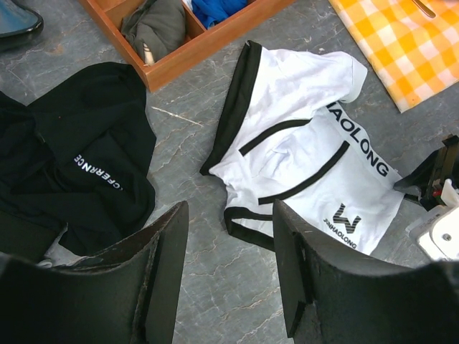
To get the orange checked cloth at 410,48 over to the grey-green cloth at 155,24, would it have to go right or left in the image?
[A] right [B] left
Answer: B
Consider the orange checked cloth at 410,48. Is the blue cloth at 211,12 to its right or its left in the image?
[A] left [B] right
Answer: A
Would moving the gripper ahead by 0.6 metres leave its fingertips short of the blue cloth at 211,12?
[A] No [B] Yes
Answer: A
